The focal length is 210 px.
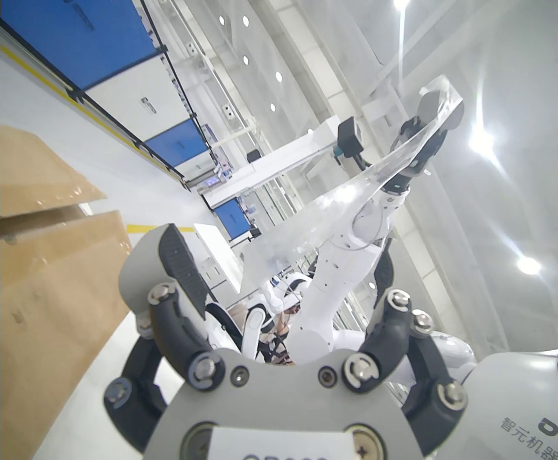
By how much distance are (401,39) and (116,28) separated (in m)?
4.998

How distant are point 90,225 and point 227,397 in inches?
9.96

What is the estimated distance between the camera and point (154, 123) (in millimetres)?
3163

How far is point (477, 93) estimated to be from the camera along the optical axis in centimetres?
360.3

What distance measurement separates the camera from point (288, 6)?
5178 mm

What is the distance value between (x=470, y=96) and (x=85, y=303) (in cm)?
585.4

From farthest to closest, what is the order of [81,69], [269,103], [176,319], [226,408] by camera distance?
[269,103]
[81,69]
[176,319]
[226,408]

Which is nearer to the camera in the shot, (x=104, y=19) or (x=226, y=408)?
(x=226, y=408)

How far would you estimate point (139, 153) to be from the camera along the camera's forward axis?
3.398 m

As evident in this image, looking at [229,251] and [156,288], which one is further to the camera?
[229,251]

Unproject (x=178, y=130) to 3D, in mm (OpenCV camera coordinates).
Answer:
(-1897, -1766, 3615)

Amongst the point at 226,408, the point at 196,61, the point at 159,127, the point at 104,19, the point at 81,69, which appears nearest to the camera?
the point at 226,408

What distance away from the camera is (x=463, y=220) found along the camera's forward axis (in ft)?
16.569

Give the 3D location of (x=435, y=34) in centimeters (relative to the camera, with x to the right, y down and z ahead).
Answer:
(289.3, -378.8, 359.6)

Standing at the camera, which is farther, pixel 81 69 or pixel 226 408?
pixel 81 69

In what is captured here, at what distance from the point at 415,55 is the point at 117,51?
5.341 meters

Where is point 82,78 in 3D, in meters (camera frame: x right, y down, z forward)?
(-2.115, -1.582, 1.969)

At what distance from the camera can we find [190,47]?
525.4 centimetres

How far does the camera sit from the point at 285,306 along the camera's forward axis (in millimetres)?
1698

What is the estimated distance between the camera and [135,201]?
2375 mm

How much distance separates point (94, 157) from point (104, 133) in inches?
29.14

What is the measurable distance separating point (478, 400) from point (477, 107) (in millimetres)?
5597

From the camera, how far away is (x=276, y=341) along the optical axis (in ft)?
7.823
